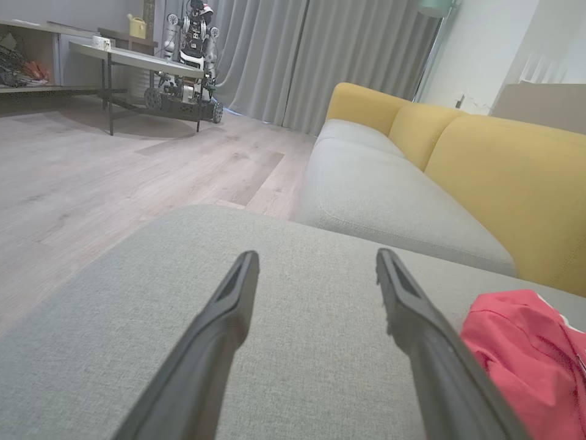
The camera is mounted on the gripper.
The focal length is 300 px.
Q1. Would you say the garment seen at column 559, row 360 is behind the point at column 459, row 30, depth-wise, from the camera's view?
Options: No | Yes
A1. No

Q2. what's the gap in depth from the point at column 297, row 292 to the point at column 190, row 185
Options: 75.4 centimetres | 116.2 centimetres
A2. 116.2 centimetres

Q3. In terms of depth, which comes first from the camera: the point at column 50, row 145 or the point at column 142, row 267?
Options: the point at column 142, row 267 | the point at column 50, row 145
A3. the point at column 142, row 267

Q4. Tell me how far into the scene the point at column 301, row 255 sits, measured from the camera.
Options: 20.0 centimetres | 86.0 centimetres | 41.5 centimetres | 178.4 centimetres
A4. 41.5 centimetres

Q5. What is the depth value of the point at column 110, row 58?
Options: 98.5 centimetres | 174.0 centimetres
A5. 174.0 centimetres

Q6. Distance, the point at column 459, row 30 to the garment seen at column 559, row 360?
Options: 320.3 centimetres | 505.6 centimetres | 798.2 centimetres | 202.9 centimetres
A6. 320.3 centimetres

